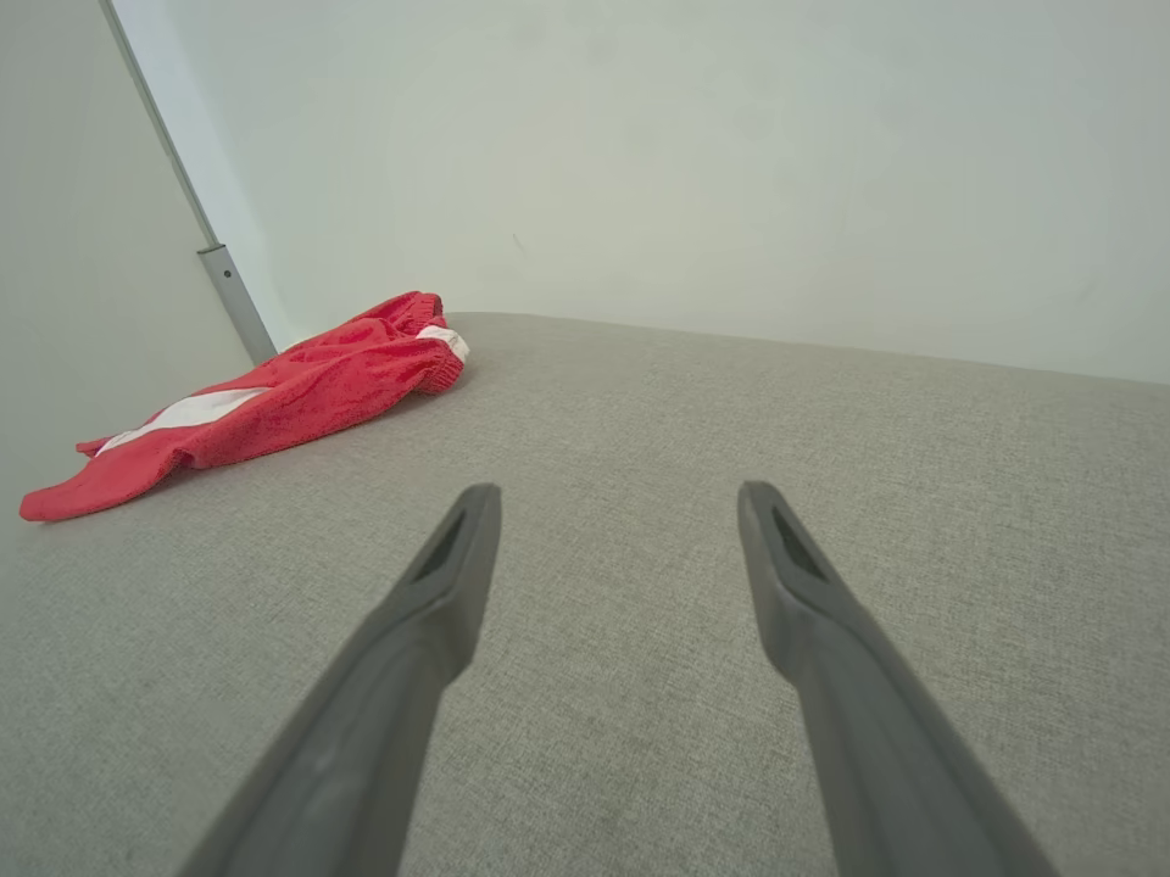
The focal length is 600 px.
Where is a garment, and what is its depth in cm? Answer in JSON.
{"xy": [393, 351], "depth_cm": 36.9}
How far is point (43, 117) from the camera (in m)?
0.734
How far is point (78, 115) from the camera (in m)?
0.766
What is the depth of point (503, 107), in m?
0.630
